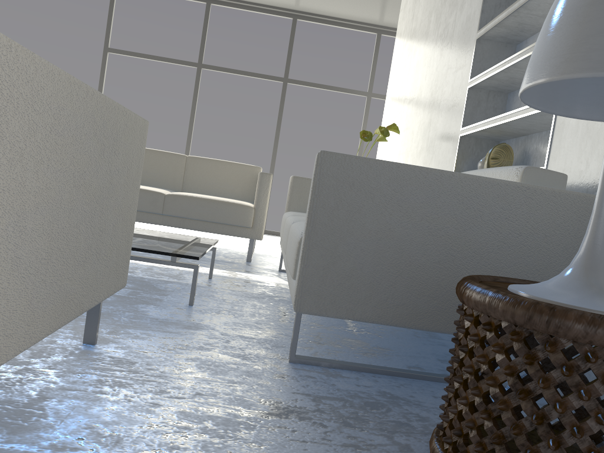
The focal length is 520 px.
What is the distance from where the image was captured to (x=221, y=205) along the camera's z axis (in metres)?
3.35

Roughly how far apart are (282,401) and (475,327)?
1.58 ft

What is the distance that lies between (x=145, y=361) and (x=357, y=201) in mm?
675

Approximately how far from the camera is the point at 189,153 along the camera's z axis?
19.1ft

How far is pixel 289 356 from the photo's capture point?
1.46m

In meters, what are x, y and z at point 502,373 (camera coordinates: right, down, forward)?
(0.33, 0.24, 0.85)

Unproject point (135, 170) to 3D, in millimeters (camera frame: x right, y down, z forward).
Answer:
(-408, -138, 1284)

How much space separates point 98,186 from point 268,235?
482 centimetres

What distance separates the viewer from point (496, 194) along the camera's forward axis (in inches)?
55.5

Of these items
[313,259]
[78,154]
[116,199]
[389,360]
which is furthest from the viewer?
[389,360]

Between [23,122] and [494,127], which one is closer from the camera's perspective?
[23,122]

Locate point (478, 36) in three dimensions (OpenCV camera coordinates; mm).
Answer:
(905, -974, 2678)

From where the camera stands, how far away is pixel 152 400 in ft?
3.52

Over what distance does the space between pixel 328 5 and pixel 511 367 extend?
528 centimetres

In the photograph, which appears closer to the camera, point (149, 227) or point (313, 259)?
point (313, 259)

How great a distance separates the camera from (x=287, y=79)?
5.84 meters

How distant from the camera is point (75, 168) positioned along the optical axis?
0.89 meters

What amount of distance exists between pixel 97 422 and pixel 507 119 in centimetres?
192

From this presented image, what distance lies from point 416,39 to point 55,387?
374cm

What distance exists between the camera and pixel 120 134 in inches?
43.9

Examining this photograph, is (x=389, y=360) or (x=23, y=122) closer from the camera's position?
(x=23, y=122)

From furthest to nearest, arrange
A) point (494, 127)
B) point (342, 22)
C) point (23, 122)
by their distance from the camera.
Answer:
point (342, 22) → point (494, 127) → point (23, 122)

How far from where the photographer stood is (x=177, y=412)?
104cm
